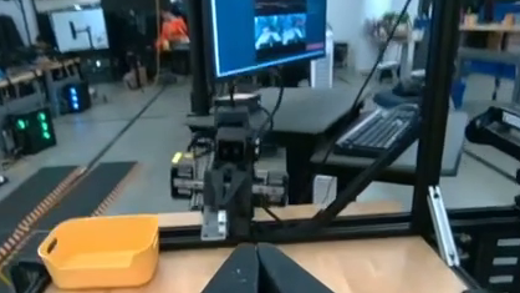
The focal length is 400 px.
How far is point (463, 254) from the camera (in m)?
0.821
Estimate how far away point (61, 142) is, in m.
5.023
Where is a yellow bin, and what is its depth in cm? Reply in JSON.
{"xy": [97, 251], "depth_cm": 81.4}
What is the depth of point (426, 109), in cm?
71.0
